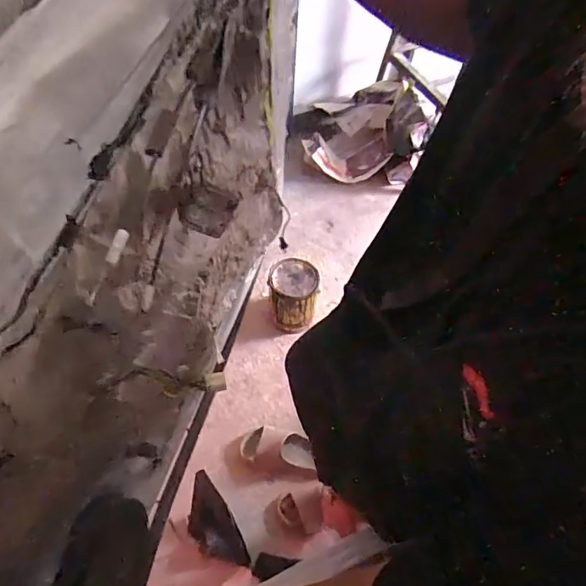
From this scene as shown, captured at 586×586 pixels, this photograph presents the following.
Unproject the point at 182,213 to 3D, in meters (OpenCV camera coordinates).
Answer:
(-0.124, -0.089, 0.534)

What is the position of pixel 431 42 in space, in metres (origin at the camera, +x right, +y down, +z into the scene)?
(0.143, -0.258, 0.489)

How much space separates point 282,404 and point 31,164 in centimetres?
128.9

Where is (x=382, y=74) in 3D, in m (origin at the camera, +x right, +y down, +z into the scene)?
(0.388, -0.947, 2.059)

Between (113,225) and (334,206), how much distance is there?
1651 millimetres

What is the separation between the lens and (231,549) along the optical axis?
4.133 feet

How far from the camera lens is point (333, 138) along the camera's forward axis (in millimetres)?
2114

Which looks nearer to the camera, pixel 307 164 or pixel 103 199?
pixel 103 199

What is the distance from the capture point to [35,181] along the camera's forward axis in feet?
1.024

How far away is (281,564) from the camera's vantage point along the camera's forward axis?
1262 mm

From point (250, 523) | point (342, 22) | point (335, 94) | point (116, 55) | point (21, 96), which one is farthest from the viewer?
point (335, 94)

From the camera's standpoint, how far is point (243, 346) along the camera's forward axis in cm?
164.9

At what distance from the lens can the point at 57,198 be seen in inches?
13.25

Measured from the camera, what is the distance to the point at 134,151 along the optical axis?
15.69 inches

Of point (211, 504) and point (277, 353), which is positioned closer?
point (211, 504)

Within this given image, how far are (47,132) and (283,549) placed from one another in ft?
4.106

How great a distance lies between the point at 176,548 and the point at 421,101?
175.3 cm

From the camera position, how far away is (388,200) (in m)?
2.000

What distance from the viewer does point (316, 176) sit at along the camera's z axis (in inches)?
82.19

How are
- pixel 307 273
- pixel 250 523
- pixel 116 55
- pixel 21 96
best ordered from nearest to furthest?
pixel 21 96, pixel 116 55, pixel 250 523, pixel 307 273

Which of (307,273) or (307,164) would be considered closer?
(307,273)

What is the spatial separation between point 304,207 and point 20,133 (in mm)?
1757

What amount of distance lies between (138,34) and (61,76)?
7.9 cm
